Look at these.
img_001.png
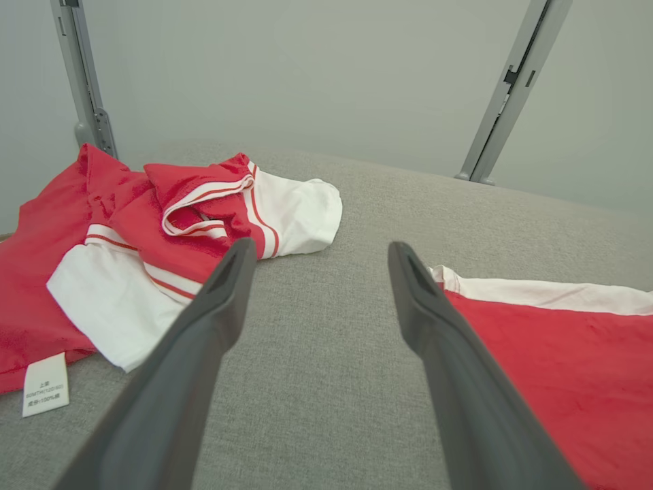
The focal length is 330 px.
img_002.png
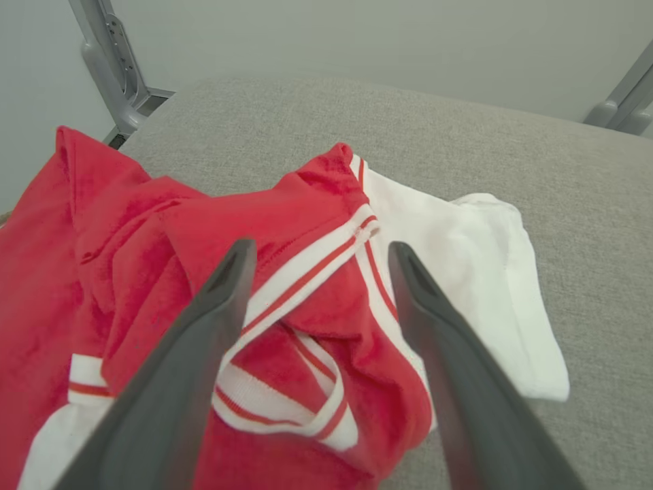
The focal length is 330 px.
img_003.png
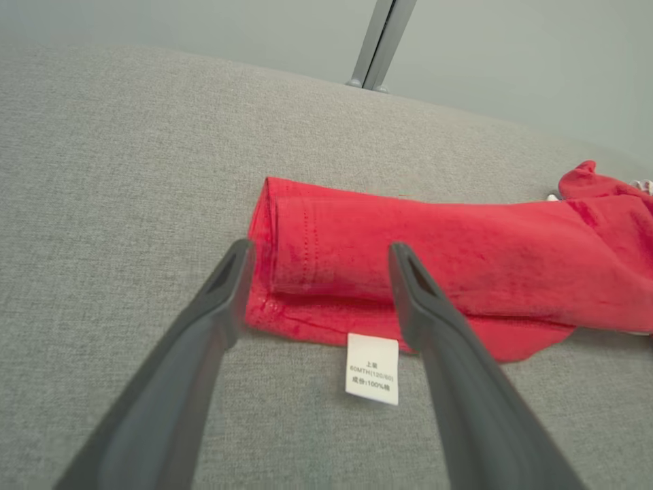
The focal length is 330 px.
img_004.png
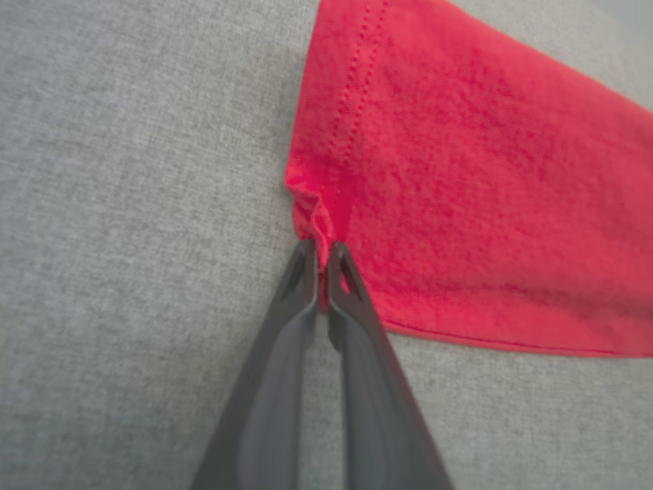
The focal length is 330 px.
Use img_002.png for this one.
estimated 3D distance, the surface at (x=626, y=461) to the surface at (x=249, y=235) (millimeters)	194
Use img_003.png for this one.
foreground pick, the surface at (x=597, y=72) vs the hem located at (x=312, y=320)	hem located at (x=312, y=320)
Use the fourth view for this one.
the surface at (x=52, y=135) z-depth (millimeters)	81
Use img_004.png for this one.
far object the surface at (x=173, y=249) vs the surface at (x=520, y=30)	surface at (x=520, y=30)
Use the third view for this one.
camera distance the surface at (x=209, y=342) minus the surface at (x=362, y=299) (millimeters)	-106
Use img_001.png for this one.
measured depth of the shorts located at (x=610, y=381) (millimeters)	252
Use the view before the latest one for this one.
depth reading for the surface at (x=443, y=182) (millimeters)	288
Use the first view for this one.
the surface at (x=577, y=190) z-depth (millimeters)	857
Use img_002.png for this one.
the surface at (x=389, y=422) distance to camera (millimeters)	130
